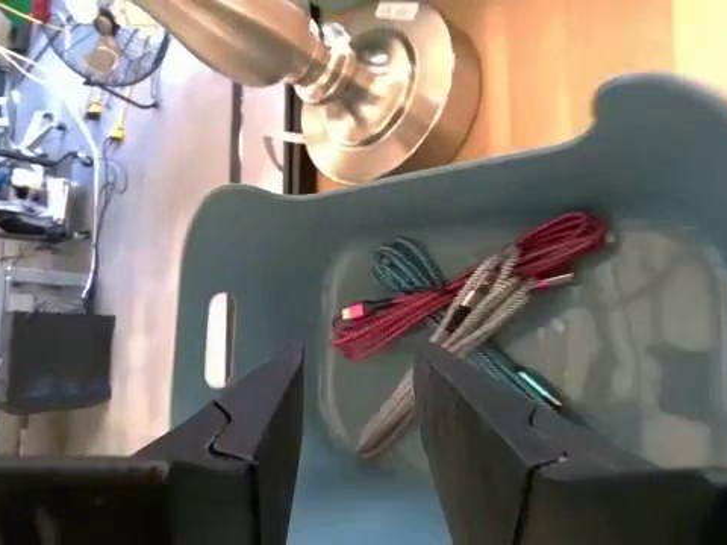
### Check the distance from my fingertips to the teal bin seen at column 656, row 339.
roughly 19.2cm

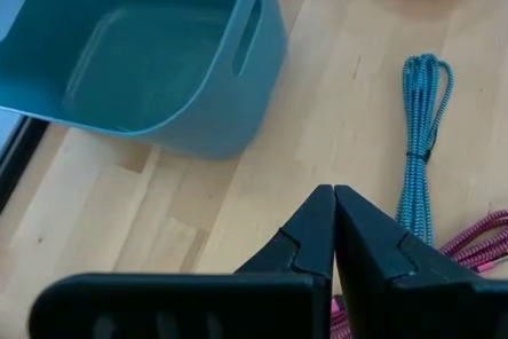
### Check the distance from my fingertips to the teal bin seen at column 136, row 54.
roughly 37.1cm

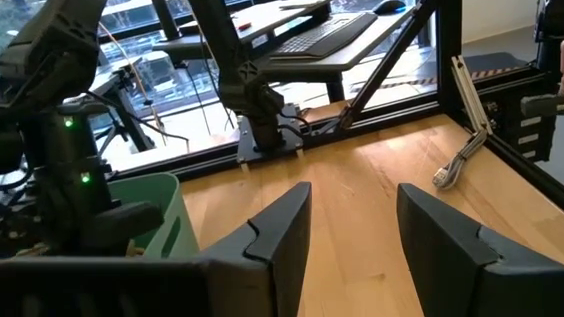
### Check the distance from my fingertips to the teal bin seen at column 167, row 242.
roughly 30.9cm

